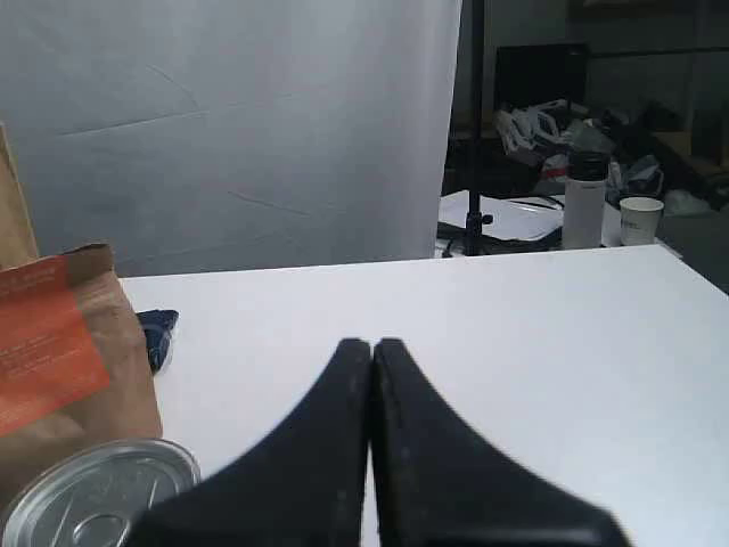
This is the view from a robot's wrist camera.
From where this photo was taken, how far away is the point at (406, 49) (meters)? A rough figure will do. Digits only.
0.97
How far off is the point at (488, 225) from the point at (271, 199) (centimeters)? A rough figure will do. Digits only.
42
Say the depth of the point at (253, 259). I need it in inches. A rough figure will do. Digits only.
44
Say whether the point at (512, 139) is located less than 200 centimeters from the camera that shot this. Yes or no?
no
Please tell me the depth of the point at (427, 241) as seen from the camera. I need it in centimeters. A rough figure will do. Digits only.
104
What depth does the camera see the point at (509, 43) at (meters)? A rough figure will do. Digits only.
3.93
